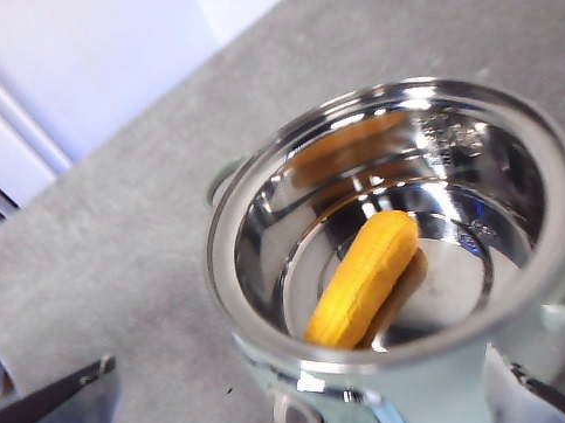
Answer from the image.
[request] Please report the up or down distance, in the wrist camera image, between the gripper's pointing line and the uncovered steamer.
[reply] Down 11.4 cm
[request] how far r the fingers from the corn
[reply] Approximately 23.3 cm
[request] How far forward is the uncovered steamer, measured from the fingertips along where the gripper points?
[reply] Approximately 13.2 cm
[request] The uncovered steamer left of the gripper? (yes/no)
[reply] No
